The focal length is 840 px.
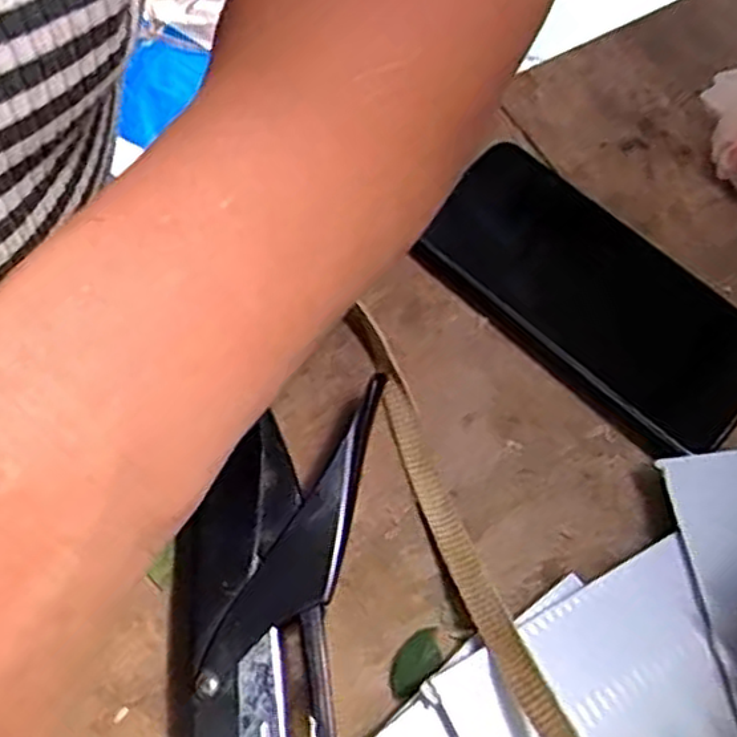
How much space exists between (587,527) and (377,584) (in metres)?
0.087

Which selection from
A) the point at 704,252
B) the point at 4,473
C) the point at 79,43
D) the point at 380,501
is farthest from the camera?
the point at 704,252

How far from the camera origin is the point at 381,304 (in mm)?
366

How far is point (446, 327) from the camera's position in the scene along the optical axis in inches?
14.41

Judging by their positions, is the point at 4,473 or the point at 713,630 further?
the point at 713,630

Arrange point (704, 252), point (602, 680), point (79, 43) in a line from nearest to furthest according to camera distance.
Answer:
point (79, 43), point (602, 680), point (704, 252)

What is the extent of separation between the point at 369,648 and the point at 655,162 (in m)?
0.262

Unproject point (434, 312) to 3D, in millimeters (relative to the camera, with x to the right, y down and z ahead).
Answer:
(29, -24, 367)

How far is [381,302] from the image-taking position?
0.366m

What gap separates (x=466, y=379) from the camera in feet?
1.164

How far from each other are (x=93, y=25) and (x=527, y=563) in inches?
9.86

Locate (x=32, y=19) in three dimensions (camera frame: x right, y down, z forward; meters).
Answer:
(-0.056, -0.058, 0.138)

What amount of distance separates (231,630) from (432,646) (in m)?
0.075

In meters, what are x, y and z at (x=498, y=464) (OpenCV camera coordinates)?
(0.052, 0.038, 0.341)

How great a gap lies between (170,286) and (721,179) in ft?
1.107

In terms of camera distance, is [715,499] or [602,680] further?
[715,499]

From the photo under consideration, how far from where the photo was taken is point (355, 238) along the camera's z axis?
0.587ft

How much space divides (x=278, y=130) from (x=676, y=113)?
31.5cm

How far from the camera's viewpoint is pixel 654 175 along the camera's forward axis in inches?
16.01

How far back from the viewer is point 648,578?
320 mm

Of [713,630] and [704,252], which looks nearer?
[713,630]

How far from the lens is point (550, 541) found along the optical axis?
33.2cm

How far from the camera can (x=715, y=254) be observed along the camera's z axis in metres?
0.390
